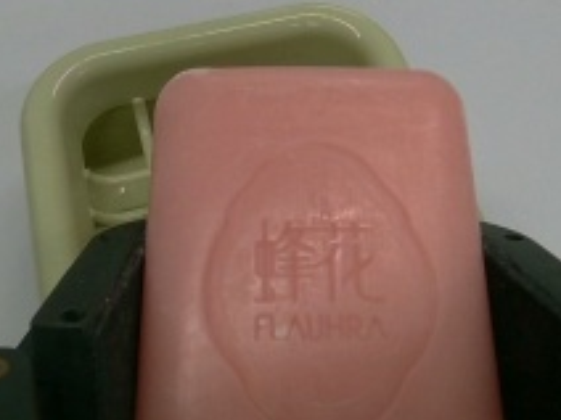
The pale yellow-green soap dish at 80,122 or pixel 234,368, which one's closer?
pixel 234,368
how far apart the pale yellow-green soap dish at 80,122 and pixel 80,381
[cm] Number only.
7.6
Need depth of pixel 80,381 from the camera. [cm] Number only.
6.7
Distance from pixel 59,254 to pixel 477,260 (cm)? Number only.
7.1
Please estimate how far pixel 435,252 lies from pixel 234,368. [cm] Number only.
3.3
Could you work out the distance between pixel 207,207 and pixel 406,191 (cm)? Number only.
2.9
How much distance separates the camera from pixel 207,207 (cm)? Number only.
8.3
